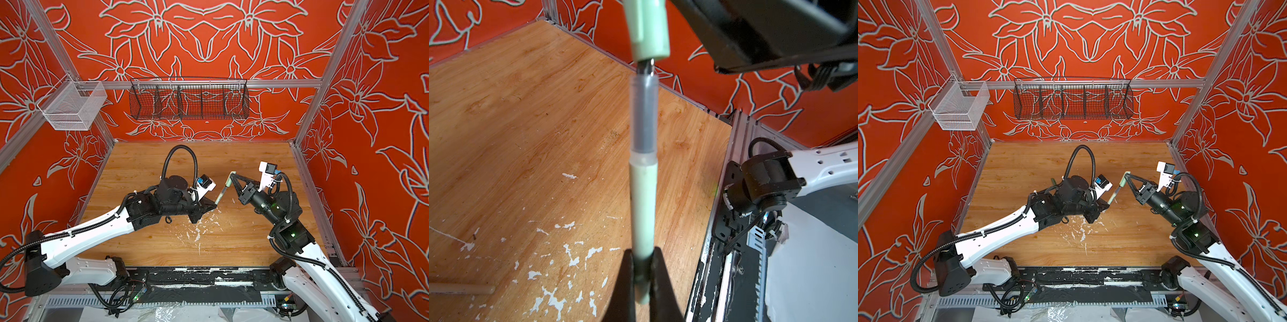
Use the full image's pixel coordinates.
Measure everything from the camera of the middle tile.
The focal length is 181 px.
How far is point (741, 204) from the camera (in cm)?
36.8
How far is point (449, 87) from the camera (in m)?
0.402
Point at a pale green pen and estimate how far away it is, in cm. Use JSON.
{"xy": [643, 208], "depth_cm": 7.8}
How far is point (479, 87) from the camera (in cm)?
42.0
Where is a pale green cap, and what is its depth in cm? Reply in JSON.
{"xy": [649, 33], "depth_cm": 5.9}
